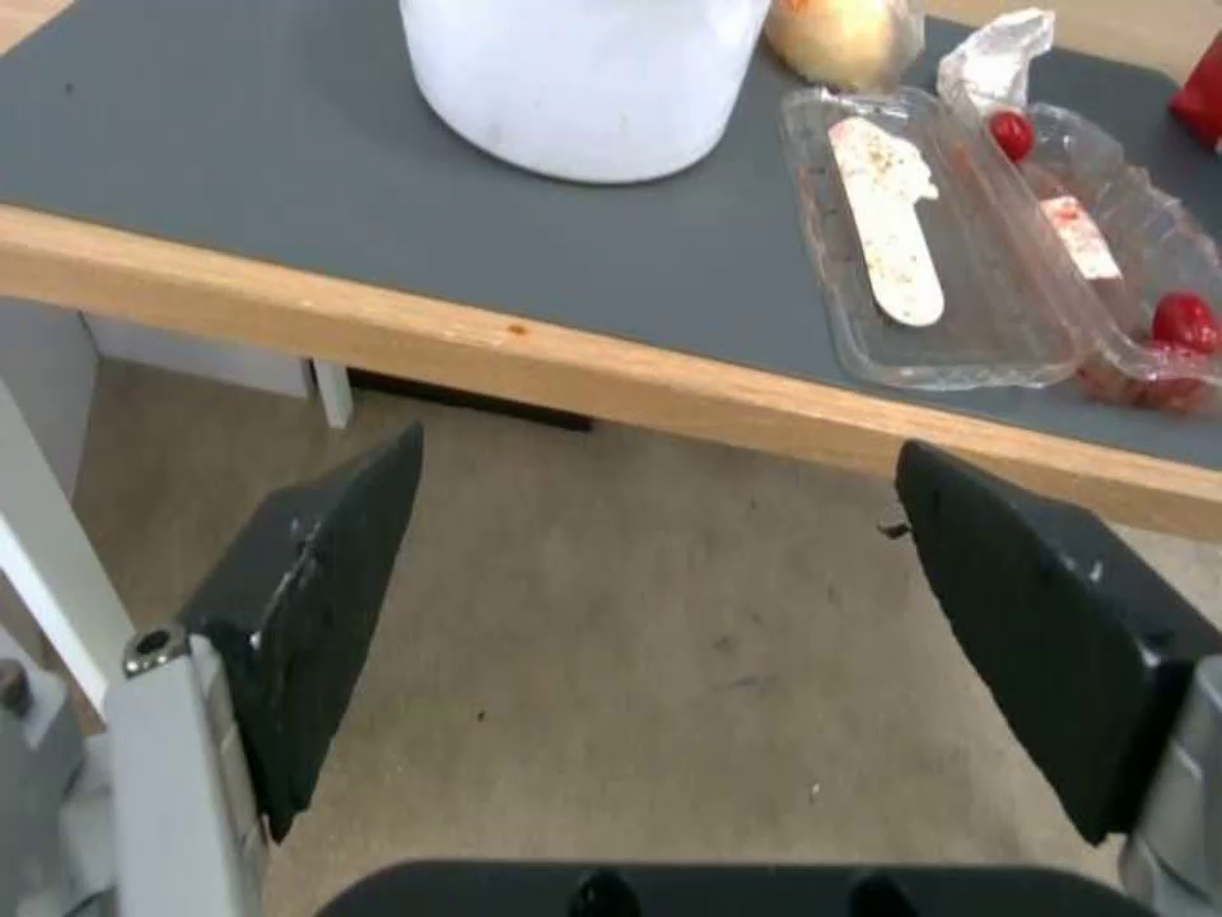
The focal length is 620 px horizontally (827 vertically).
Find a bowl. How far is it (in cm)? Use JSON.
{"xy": [586, 77], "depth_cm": 28.3}
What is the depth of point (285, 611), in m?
0.080
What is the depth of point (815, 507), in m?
1.141
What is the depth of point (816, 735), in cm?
89.6
